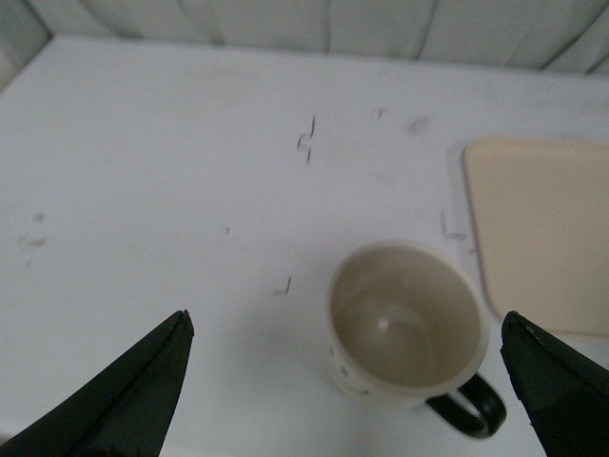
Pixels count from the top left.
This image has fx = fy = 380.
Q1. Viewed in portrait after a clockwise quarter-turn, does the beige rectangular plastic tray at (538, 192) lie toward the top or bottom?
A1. bottom

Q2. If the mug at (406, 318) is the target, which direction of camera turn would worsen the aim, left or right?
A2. left

